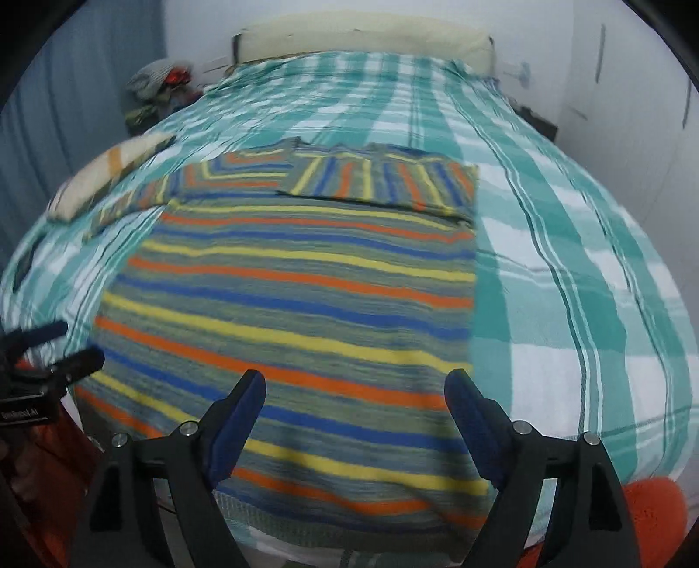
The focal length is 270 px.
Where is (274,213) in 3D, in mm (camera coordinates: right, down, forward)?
(-89, -97, 283)

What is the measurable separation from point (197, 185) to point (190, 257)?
0.17 metres

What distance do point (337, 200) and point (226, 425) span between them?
0.899 feet

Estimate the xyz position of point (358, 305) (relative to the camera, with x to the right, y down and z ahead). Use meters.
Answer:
(0.004, 0.004, 0.200)

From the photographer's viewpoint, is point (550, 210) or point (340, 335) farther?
point (550, 210)

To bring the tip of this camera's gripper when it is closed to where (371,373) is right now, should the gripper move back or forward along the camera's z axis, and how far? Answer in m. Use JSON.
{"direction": "forward", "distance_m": 0.040}

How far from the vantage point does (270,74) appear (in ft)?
3.52

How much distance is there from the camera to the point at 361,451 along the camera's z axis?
14.5 cm

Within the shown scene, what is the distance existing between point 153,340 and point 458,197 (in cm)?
36.5

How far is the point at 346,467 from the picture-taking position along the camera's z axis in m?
0.14

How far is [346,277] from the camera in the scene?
218 millimetres

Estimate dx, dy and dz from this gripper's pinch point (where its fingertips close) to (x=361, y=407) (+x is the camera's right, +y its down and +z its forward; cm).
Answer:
(0.4, 3.0, 2.8)

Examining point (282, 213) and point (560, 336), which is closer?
point (560, 336)

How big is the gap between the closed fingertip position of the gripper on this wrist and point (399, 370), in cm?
5.1

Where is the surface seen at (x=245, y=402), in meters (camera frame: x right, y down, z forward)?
(-0.042, 0.040, 0.094)

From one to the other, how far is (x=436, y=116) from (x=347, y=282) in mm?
686

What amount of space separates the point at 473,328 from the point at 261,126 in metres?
0.62

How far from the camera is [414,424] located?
0.493 feet

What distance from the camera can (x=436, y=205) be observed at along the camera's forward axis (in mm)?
280

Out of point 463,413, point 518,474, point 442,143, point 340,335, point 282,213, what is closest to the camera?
point 518,474

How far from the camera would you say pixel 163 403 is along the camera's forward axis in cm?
16.0

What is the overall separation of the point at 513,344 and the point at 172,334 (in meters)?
0.28

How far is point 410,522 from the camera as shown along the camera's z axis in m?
0.12

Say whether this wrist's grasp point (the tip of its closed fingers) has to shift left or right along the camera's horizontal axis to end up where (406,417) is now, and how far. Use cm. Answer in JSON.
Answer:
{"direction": "right", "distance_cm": 3.2}

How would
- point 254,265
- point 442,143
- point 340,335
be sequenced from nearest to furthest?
point 340,335 → point 254,265 → point 442,143

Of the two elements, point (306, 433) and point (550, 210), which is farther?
point (550, 210)

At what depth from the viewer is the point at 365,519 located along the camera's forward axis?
0.13 meters
